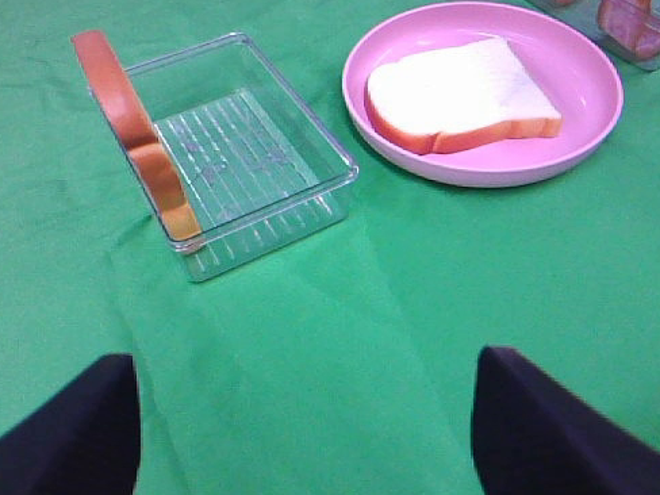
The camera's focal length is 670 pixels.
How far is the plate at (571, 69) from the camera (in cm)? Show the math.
Real span ≈ 20.7 cm
Edges: (344, 94), (622, 94)
Span in the image = 622 − 344 = 278 px
Distance from the camera = focal length × real span / span in the image = 670 × 20.7 / 278 = 49.9 cm
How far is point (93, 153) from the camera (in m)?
0.532
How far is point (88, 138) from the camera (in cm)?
54.4
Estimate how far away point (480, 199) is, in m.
0.479
